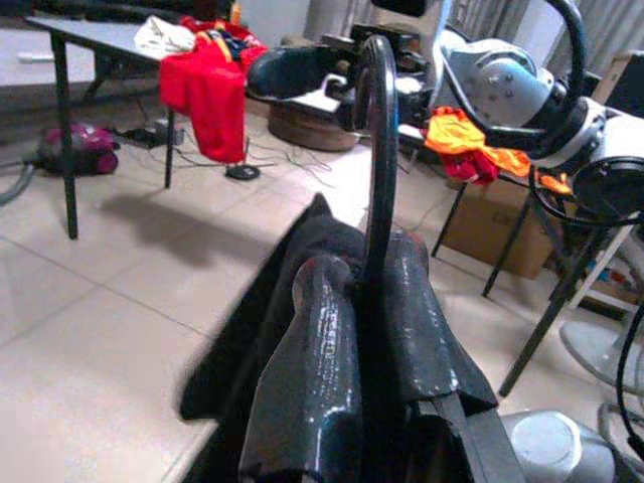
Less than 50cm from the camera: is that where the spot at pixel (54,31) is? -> no
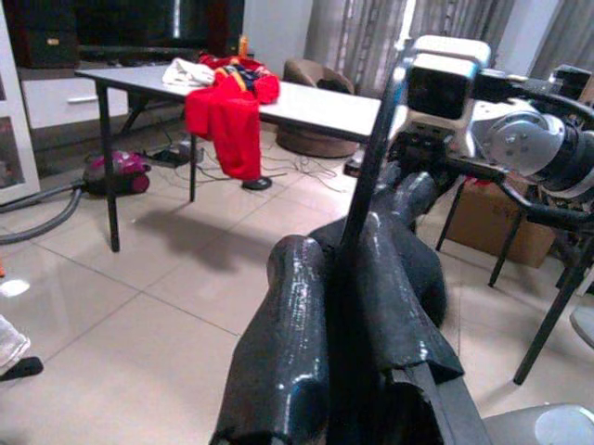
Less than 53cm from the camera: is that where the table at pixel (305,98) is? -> no
